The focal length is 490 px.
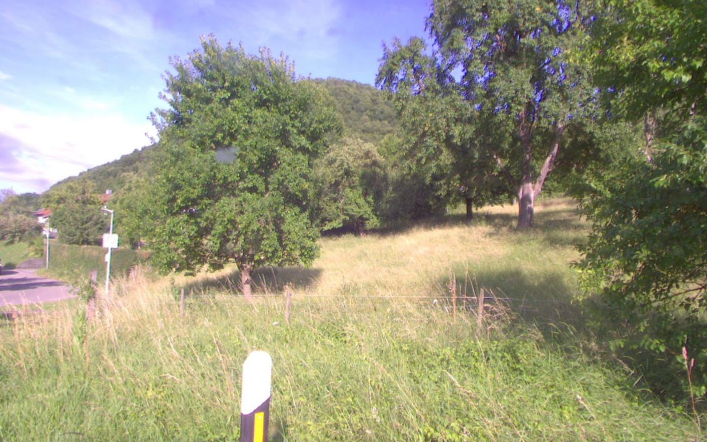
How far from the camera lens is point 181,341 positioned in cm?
707

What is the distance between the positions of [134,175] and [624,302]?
71558 millimetres

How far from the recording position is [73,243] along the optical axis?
46.4 m

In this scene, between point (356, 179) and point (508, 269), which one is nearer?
point (508, 269)

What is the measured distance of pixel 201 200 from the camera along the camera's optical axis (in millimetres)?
12925

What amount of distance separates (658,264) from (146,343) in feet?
23.1

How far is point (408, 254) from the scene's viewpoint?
2175 cm

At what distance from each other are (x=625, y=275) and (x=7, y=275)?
46.1 m

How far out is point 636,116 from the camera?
5202 millimetres

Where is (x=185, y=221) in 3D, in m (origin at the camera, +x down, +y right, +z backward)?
(0.00, -4.62, -13.43)

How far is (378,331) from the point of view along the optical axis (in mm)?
6664

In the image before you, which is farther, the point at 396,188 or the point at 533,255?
the point at 396,188

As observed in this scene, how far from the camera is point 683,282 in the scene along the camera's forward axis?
17.3 feet

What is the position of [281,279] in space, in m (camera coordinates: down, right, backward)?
(2.47, -3.14, -21.19)

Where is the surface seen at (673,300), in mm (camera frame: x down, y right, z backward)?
(822, 3438, -5282)

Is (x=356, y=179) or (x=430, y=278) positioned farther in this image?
(x=356, y=179)

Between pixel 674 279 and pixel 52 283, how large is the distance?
3678 cm

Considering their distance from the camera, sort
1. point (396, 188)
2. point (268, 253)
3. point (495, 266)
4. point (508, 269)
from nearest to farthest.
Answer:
point (268, 253) → point (508, 269) → point (495, 266) → point (396, 188)

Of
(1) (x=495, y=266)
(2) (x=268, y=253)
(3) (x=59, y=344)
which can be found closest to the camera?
(3) (x=59, y=344)

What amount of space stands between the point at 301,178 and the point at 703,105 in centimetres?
1018

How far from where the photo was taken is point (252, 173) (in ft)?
45.6

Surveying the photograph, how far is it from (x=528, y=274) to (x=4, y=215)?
69.8 metres

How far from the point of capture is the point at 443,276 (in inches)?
623
